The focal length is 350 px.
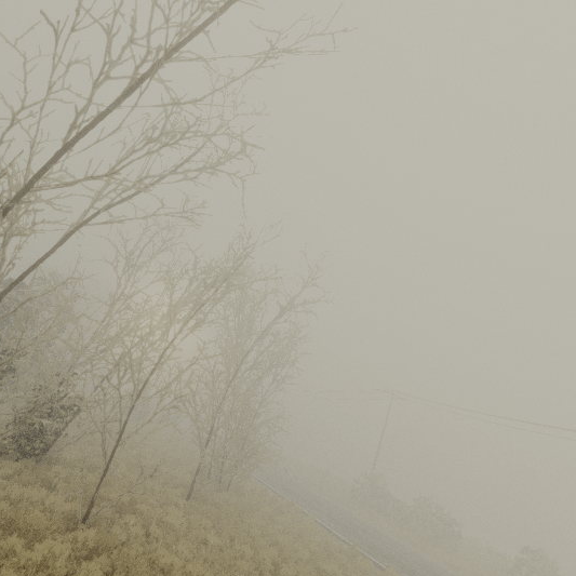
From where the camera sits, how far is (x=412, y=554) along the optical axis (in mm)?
19736

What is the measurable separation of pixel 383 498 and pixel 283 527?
21.5 meters

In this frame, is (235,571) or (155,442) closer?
(235,571)

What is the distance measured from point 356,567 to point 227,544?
21.3 ft

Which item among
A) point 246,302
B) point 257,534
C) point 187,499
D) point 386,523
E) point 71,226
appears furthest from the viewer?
point 386,523

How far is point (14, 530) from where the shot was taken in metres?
7.27

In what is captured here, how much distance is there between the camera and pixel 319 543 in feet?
48.9

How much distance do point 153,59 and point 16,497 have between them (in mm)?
10611

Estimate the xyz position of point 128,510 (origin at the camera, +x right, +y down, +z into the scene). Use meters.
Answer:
(-5.23, 7.28, 10.68)

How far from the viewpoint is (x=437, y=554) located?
23.4 metres

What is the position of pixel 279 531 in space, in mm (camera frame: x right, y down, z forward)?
(-430, 10739, 14696)

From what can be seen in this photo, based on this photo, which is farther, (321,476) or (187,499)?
(321,476)

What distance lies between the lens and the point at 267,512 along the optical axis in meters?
16.8

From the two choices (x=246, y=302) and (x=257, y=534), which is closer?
(x=257, y=534)

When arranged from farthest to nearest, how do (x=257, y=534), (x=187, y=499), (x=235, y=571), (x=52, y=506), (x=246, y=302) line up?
(x=246, y=302) → (x=187, y=499) → (x=257, y=534) → (x=235, y=571) → (x=52, y=506)

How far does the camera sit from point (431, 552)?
23.1 meters

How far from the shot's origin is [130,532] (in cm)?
933

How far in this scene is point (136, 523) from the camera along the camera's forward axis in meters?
9.83

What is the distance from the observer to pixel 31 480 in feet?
32.4

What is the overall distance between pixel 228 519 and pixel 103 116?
1457cm
